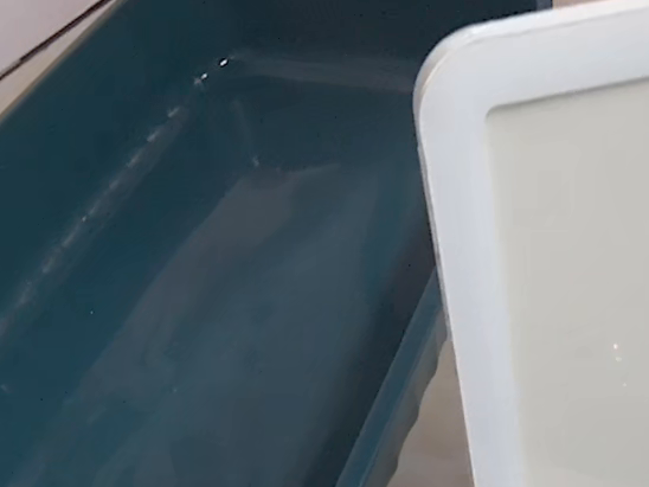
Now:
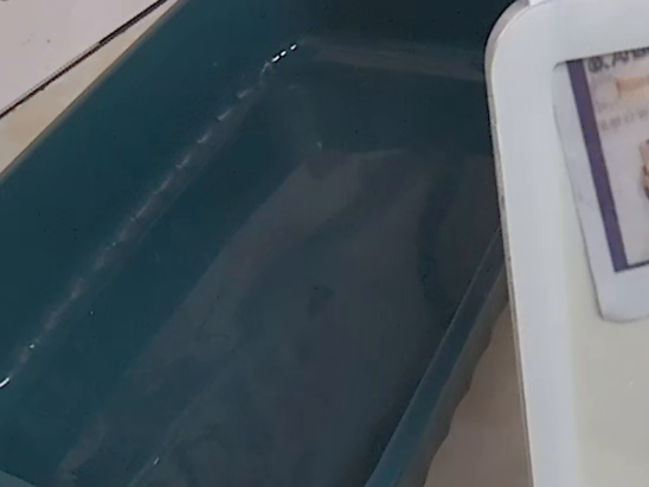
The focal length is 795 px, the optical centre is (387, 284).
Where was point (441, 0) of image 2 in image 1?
[377, 10]
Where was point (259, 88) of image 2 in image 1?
[190, 105]
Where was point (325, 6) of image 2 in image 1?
[255, 19]
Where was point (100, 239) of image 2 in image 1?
[22, 273]
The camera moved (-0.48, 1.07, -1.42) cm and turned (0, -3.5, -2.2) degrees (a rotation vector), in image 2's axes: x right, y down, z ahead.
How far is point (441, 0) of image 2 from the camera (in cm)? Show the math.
Same point in image 1: (377, 10)
Lens distortion: small, but non-square pixels can throw off triangulation
Depth by eye: about 46.5 cm
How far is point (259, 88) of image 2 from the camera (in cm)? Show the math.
Same point in image 1: (190, 105)
Lens distortion: small, but non-square pixels can throw off triangulation
Depth by eye: about 51.4 cm
